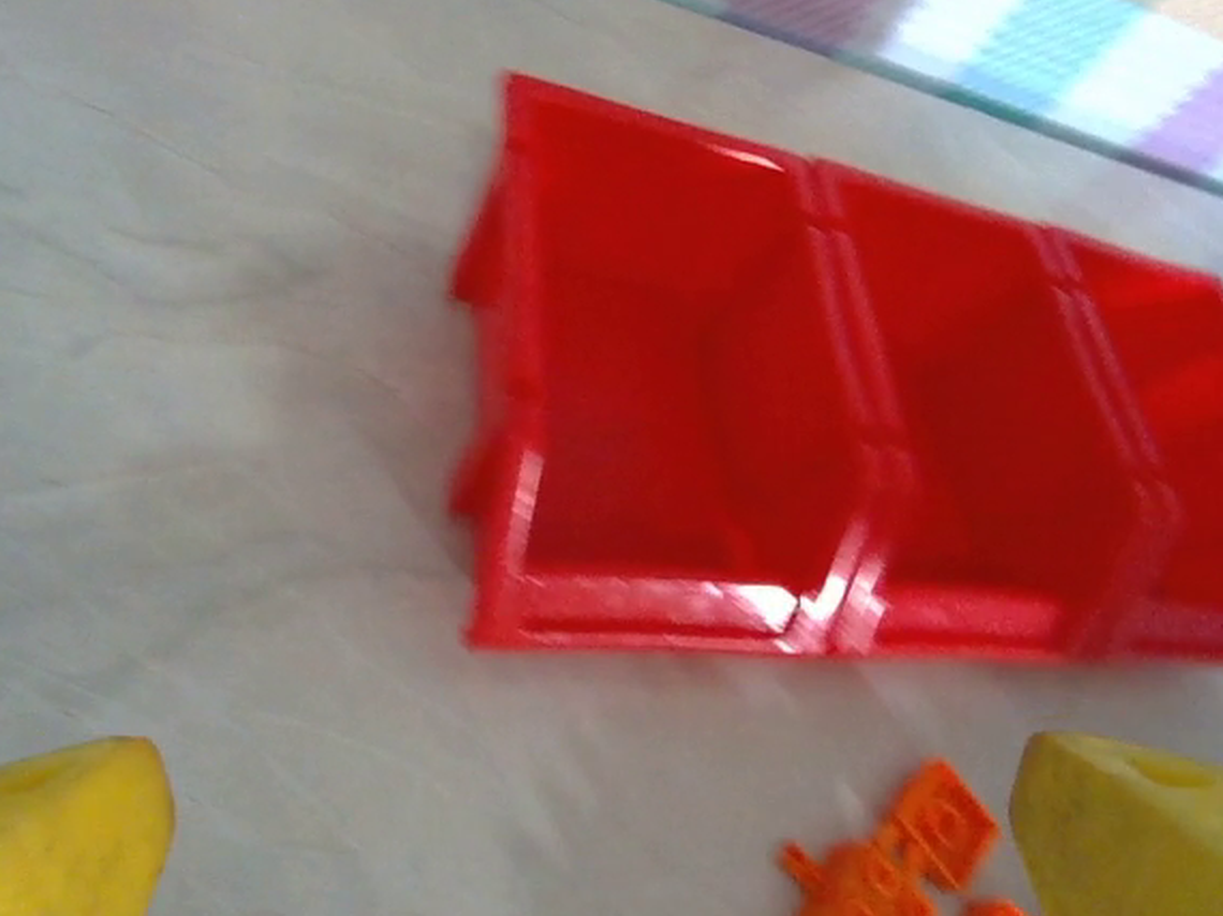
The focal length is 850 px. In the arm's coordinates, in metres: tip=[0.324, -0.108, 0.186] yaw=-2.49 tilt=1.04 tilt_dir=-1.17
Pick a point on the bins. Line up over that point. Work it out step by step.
Bins: at (661, 464)
Going straight down, the gripper lands at: (346, 890)
Offset right in the image ≈ 0.097 m
Offset up in the image ≈ 0.147 m
Image right, in the arm's axes = (cos(yaw), sin(yaw)) = (cos(-2.49), sin(-2.49)) = (-0.795, -0.606)
Image up, in the arm's axes = (-sin(yaw), cos(yaw)) = (0.606, -0.795)
Move = offset right × image right + offset up × image up = 0.097 × (-0.795, -0.606) + 0.147 × (0.606, -0.795) = (0.012, -0.176) m
Goal = tip + move = (0.324, -0.108) + (0.012, -0.176) = (0.336, -0.284) m
Distance to move = √(0.012² + (-0.176)²) = 0.176 m
Lined up before moving (within 0.02 m)? 0.176 ≥ 0.02, so no
